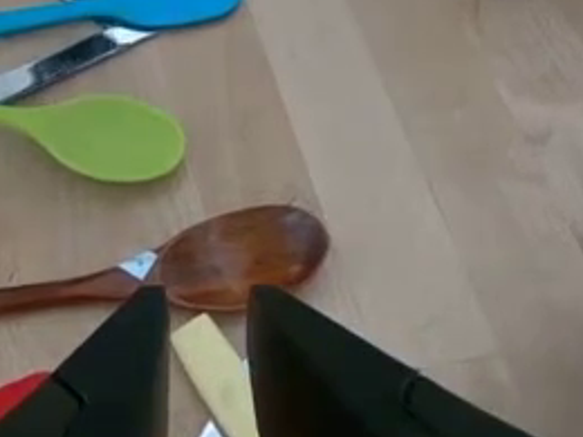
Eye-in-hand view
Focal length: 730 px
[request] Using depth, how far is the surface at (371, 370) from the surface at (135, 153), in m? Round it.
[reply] Approximately 0.24 m.
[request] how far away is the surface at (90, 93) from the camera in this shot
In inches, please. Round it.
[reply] Approximately 13 in.
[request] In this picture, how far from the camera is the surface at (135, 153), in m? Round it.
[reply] Approximately 0.30 m.
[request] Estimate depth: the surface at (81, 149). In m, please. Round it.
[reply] Approximately 0.30 m.
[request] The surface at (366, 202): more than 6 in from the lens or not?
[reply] Yes.
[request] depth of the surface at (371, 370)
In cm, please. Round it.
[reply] Approximately 8 cm.
